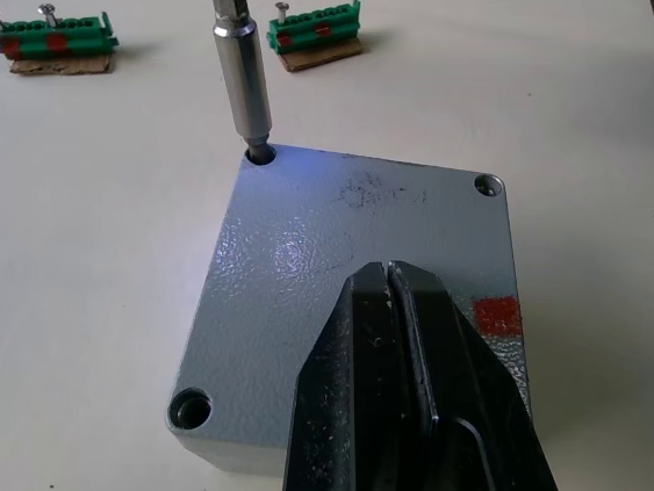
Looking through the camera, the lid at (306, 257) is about 111 millimetres away.
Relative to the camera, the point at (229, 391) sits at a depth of 94 millimetres.
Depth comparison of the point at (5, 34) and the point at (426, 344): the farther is the point at (5, 34).
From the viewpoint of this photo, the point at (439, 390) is 60 millimetres away.
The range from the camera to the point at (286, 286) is 107 millimetres.
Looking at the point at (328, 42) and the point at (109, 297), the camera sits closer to the point at (109, 297).
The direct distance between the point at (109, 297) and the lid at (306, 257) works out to 86 millimetres.
